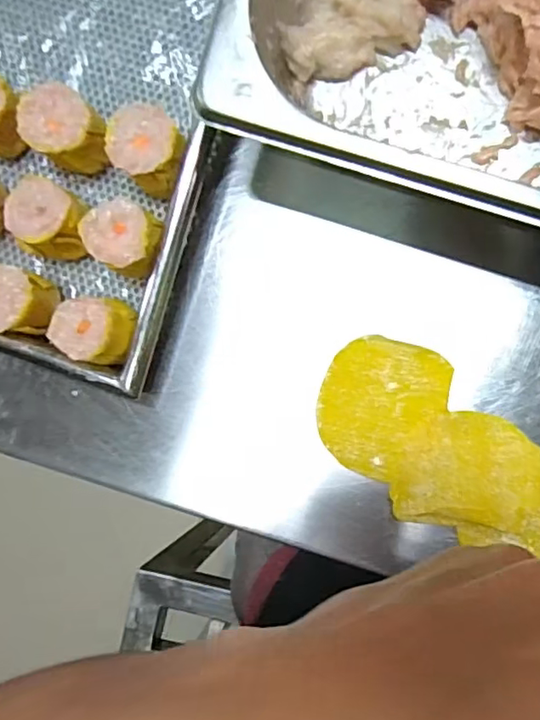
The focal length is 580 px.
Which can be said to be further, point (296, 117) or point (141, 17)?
point (141, 17)

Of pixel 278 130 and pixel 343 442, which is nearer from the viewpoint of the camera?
pixel 278 130

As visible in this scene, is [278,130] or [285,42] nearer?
[278,130]

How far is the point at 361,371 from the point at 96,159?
178mm

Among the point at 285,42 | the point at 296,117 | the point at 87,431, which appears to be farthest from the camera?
the point at 87,431

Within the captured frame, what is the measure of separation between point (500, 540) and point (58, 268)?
0.951 ft

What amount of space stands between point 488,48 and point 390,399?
7.55 inches

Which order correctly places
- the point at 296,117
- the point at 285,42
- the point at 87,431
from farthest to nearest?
the point at 87,431
the point at 285,42
the point at 296,117

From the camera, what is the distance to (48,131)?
32.4cm

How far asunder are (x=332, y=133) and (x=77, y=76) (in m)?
0.173

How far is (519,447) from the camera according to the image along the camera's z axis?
0.977 ft

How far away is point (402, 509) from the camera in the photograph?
12.13 inches

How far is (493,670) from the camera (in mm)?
98

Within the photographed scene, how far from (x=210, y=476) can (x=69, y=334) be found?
10.9 centimetres

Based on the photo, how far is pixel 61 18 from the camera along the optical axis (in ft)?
1.192

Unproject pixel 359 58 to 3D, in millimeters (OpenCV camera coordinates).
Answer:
(50, -156, 321)

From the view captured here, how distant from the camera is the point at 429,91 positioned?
0.320 metres

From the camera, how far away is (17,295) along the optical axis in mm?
323

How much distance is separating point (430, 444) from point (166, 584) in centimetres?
34.7

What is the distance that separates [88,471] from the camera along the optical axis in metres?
0.343

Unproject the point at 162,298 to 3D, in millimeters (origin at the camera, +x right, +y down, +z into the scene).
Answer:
(-54, -30, 324)

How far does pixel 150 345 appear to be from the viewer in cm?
32.4

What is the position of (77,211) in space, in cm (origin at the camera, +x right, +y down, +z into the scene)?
(-9.5, -7.3, 32.3)
